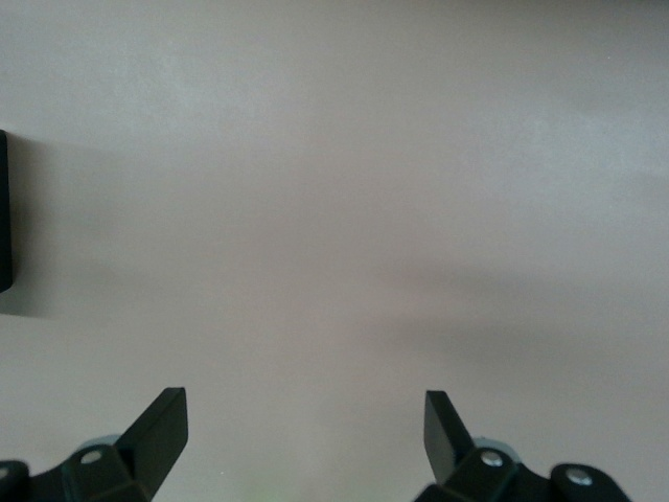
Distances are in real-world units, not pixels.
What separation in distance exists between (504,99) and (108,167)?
533mm

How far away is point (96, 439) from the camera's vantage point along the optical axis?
2.045ft

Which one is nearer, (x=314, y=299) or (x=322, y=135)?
(x=322, y=135)

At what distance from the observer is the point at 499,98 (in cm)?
52.0

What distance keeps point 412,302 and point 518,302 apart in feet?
0.502

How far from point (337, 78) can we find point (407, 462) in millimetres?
576

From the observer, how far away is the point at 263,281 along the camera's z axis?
0.574m

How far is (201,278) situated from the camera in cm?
57.3

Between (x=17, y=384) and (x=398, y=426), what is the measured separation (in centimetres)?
58.4

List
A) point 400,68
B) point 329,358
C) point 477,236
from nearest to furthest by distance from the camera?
point 400,68, point 477,236, point 329,358

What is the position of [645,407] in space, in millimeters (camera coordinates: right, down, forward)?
(468, 235, 608)

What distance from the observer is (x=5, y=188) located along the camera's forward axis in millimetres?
541

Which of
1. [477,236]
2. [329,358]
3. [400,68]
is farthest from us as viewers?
[329,358]

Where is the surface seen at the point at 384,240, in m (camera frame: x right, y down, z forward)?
(0.065, -0.017, 0.560)

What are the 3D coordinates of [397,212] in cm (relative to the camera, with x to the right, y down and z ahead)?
(8.2, -5.4, 55.2)

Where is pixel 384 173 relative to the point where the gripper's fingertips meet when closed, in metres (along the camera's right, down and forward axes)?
(0.074, -0.166, 0.377)

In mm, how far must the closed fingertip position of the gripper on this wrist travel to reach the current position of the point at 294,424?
503

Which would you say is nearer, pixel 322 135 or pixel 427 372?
pixel 322 135

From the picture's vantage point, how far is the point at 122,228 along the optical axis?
0.559 meters

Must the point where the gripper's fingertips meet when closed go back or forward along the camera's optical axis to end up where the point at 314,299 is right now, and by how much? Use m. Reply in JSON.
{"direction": "forward", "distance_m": 0.414}

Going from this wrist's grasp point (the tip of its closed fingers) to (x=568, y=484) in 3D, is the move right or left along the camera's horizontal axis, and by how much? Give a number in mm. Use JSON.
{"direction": "right", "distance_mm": 64}

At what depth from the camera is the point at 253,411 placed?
24.26 inches

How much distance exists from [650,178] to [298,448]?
2.090 feet

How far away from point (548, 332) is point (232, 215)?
48.1 centimetres

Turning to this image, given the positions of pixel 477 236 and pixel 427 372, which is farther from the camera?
pixel 427 372

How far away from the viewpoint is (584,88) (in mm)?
517

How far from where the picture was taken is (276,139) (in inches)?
20.98
